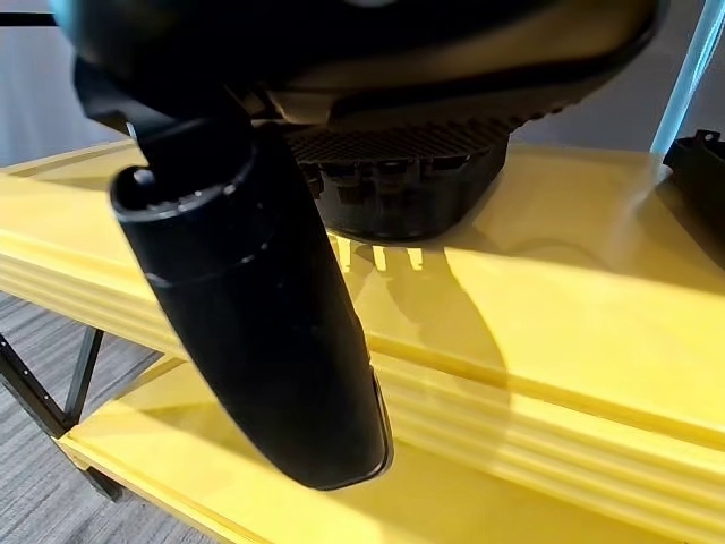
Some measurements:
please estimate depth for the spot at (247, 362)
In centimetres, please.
roughly 6.4cm

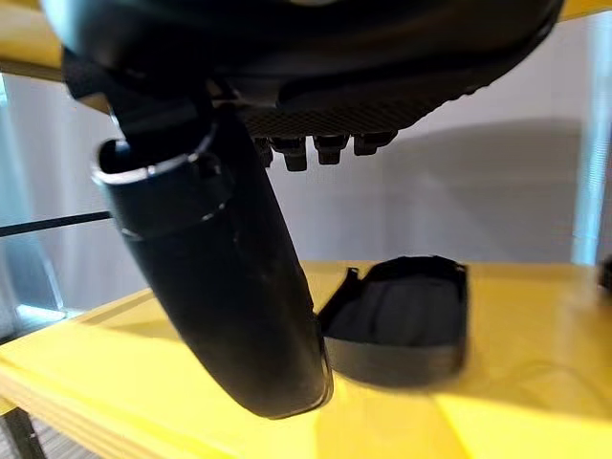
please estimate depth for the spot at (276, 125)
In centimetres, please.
roughly 7.7cm

